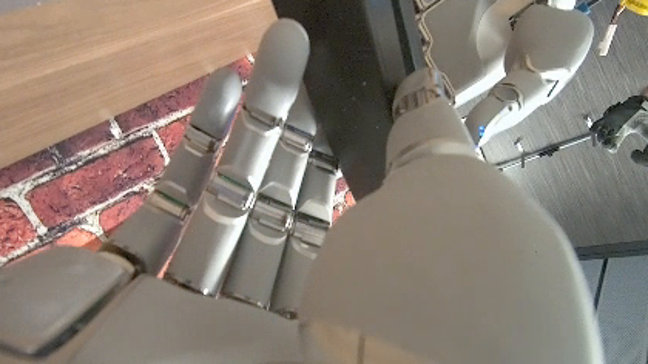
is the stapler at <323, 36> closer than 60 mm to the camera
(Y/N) N
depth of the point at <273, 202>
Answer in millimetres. 116
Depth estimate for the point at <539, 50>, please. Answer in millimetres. 221
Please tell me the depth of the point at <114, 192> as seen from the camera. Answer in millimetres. 457
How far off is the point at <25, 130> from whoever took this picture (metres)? 0.340
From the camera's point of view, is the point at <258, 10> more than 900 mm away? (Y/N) N
